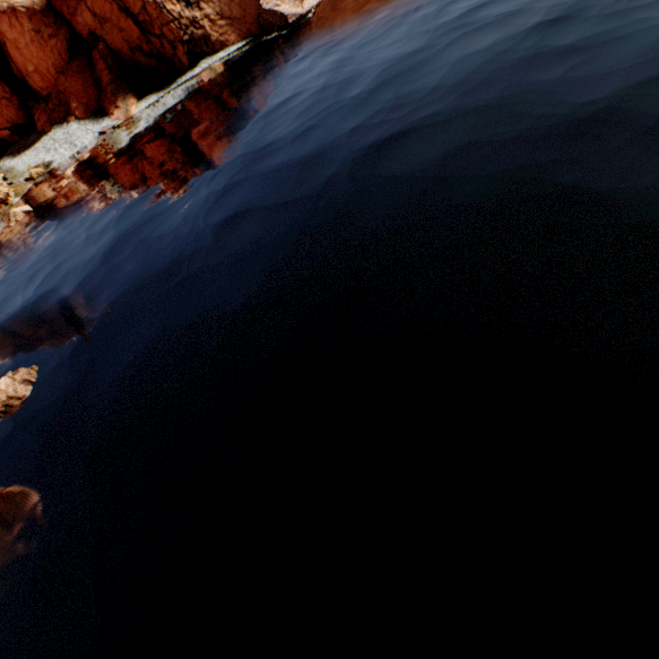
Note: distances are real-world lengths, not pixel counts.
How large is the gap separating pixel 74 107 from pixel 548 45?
55427 millimetres

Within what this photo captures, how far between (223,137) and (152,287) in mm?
14837

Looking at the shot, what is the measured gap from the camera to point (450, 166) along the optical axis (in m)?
13.4

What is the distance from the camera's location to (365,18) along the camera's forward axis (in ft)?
98.1

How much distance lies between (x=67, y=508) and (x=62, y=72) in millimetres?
59849

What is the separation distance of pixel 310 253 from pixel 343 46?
23.9 m

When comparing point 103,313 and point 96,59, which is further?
point 96,59

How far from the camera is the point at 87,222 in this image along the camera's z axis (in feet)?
82.8

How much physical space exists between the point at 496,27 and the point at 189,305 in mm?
21618

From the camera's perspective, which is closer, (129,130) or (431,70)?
(431,70)

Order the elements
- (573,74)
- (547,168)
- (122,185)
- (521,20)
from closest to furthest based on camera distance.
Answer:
(547,168)
(573,74)
(521,20)
(122,185)

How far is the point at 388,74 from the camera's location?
20.9 metres

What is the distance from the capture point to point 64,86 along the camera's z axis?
45731mm

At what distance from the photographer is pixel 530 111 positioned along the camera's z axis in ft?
44.7

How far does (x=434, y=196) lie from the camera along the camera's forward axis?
1274cm

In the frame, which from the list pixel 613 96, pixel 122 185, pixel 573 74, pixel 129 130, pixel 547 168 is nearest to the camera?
pixel 547 168

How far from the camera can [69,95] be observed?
4591cm

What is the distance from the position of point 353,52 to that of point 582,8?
568 inches

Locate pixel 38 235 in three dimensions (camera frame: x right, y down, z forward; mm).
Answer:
(-23134, -7531, 27726)

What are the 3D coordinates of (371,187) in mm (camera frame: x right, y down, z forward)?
(1668, -5825, 14564)

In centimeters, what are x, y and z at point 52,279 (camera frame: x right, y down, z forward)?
(-1677, -306, 2120)

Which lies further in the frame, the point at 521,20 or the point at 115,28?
the point at 115,28

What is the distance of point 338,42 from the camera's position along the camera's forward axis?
94.1ft
